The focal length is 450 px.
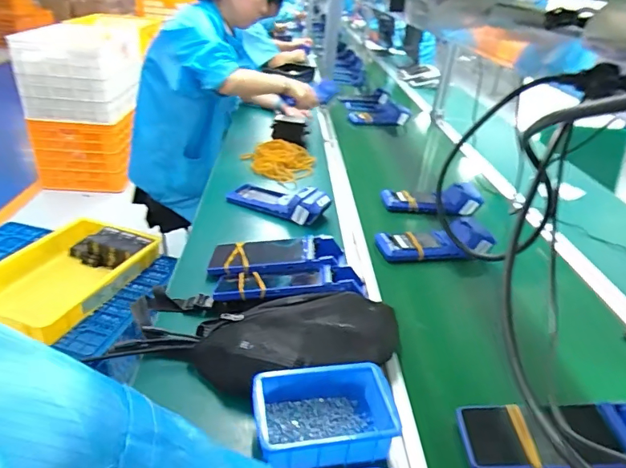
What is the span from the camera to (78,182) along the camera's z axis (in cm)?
217.9

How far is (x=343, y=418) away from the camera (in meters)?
0.517

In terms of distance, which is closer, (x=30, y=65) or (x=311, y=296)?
(x=311, y=296)

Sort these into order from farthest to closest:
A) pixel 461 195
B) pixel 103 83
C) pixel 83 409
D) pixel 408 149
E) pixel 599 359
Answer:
pixel 103 83
pixel 408 149
pixel 461 195
pixel 599 359
pixel 83 409

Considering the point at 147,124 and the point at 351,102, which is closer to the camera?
the point at 147,124

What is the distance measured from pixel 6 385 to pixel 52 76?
2.090 meters

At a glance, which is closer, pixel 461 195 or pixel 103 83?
pixel 461 195

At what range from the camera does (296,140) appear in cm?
126.4

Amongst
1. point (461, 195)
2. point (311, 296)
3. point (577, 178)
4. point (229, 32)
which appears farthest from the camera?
point (229, 32)

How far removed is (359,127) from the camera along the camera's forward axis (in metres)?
1.615

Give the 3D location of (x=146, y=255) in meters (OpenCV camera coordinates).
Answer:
(-0.456, 0.058, 1.245)

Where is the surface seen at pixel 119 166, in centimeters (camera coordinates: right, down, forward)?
(-91.1, -32.0, 214.5)

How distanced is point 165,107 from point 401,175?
932mm

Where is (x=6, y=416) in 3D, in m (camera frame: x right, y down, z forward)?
(-0.119, 0.071, 0.177)

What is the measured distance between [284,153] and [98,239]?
571 millimetres

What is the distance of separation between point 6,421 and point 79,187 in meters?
2.271

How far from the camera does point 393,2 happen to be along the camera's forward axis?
1.255 meters

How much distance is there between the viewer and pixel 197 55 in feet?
3.800

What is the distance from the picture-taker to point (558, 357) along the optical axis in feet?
2.596

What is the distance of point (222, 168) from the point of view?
1112mm

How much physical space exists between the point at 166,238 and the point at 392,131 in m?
0.868

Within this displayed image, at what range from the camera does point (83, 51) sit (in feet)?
6.065

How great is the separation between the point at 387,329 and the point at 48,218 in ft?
7.192
